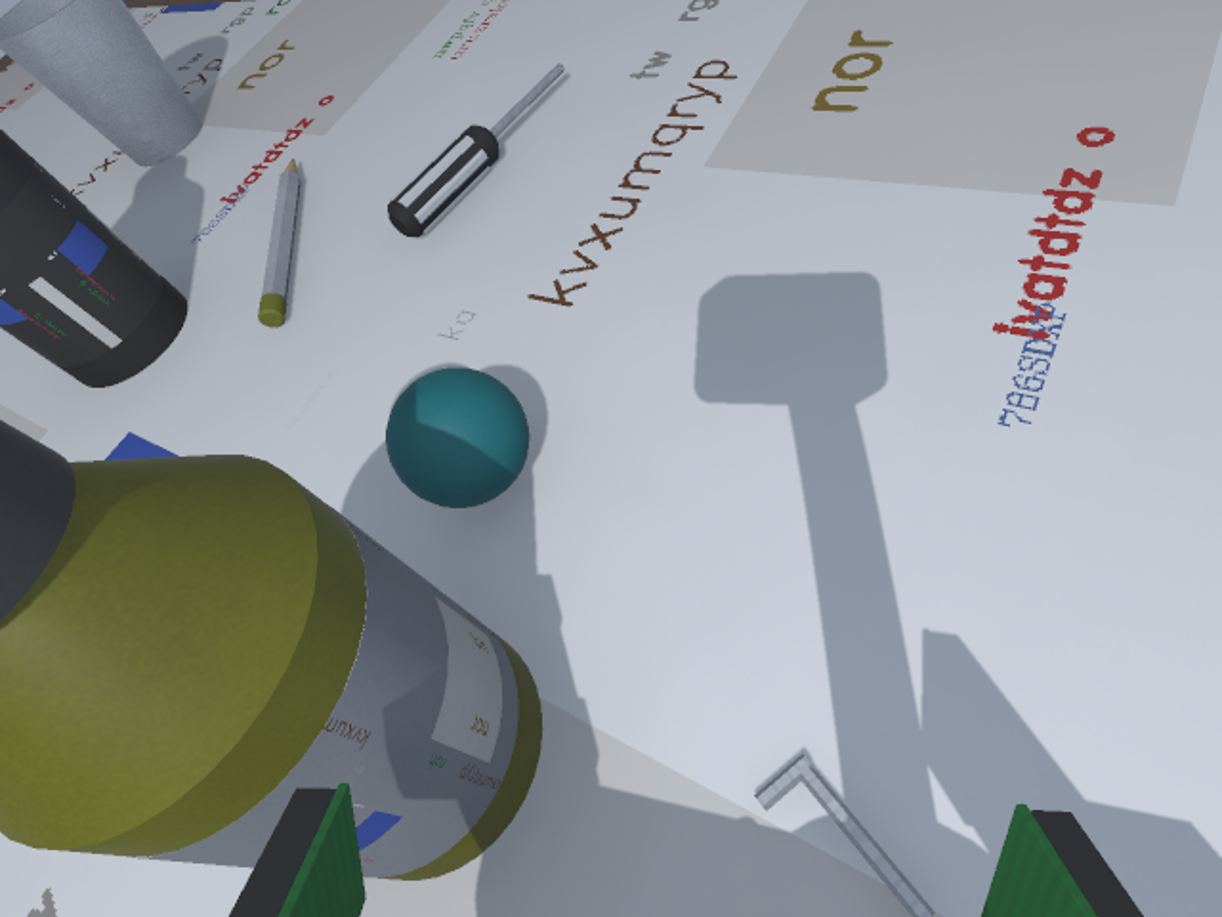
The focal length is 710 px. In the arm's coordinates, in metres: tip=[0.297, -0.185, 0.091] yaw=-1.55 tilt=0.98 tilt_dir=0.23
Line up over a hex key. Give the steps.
Hex key: at (848, 830)
Spot straight below the gripper: (740, 874)
Offset right in the picture ≈ 0.022 m
Offset up in the picture ≈ 0.008 m
Picture right, in the arm's axes = (cos(yaw), sin(yaw)) = (cos(-1.55), sin(-1.55)) = (0.021, -1.000)
Picture up, in the arm's axes = (-sin(yaw), cos(yaw)) = (1.000, 0.021)
Move = offset right · picture right + offset up · picture up = 0.022 · (0.021, -1.000) + 0.008 · (1.000, 0.021) = (0.008, -0.022) m
New position = tip + move = (0.297, -0.185) + (0.008, -0.022) = (0.305, -0.207) m
Length of the move = √(0.008² + (-0.022)²) = 0.023 m
Lined up already (within 0.02 m)? 0.023 ≥ 0.02, so no
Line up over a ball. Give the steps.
Ball: at (457, 438)
Spot straight below the gripper: (740, 874)
Offset right in the picture ≈ -0.061 m
Offset up in the picture ≈ 0.095 m
Picture right, in the arm's axes = (cos(yaw), sin(yaw)) = (cos(-1.55), sin(-1.55)) = (0.021, -1.000)
Picture up, in the arm's axes = (-sin(yaw), cos(yaw)) = (1.000, 0.021)
Move = offset right · picture right + offset up · picture up = -0.061 · (0.021, -1.000) + 0.095 · (1.000, 0.021) = (0.094, 0.063) m
New position = tip + move = (0.297, -0.185) + (0.094, 0.063) = (0.391, -0.122) m
Length of the move = √(0.094² + 0.063²) = 0.113 m
Lined up already (within 0.02 m)? 0.113 ≥ 0.02, so no
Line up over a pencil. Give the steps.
Pencil: at (281, 249)
Spot straight below the gripper: (740, 874)
Offset right in the picture ≈ -0.179 m
Offset up in the picture ≈ 0.232 m
Picture right, in the arm's axes = (cos(yaw), sin(yaw)) = (cos(-1.55), sin(-1.55)) = (0.021, -1.000)
Picture up, in the arm's axes = (-sin(yaw), cos(yaw)) = (1.000, 0.021)
Move = offset right · picture right + offset up · picture up = -0.179 · (0.021, -1.000) + 0.232 · (1.000, 0.021) = (0.228, 0.184) m
New position = tip + move = (0.297, -0.185) + (0.228, 0.184) = (0.525, -0.001) m
Length of the move = √(0.228² + 0.184²) = 0.293 m
Lined up already (within 0.02 m)? 0.293 ≥ 0.02, so no
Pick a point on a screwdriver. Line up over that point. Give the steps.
Screwdriver: at (455, 170)
Spot straight below the gripper: (740, 874)
Offset right in the picture ≈ -0.096 m
Offset up in the picture ≈ 0.246 m
Picture right, in the arm's axes = (cos(yaw), sin(yaw)) = (cos(-1.55), sin(-1.55)) = (0.021, -1.000)
Picture up, in the arm's axes = (-sin(yaw), cos(yaw)) = (1.000, 0.021)
Move = offset right · picture right + offset up · picture up = -0.096 · (0.021, -1.000) + 0.246 · (1.000, 0.021) = (0.244, 0.101) m
New position = tip + move = (0.297, -0.185) + (0.244, 0.101) = (0.541, -0.084) m
Length of the move = √(0.244² + 0.101²) = 0.264 m
Lined up already (within 0.02 m)? 0.264 ≥ 0.02, so no
